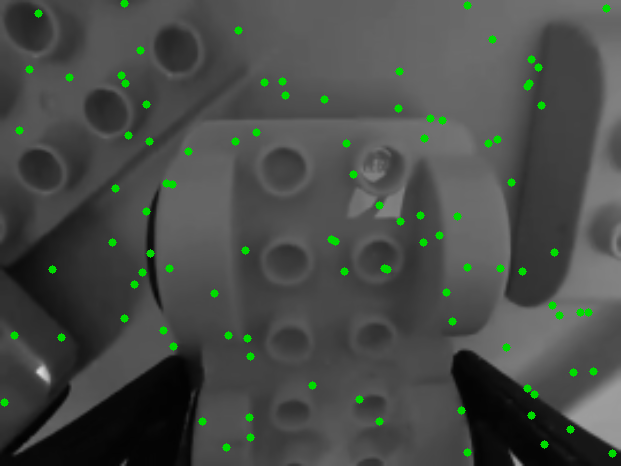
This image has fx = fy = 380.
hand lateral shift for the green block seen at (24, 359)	Left by 55mm
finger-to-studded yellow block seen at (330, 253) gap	44mm
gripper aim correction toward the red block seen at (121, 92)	Left by 34mm, then up by 67mm
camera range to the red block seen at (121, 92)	64mm
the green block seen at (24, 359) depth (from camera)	70mm
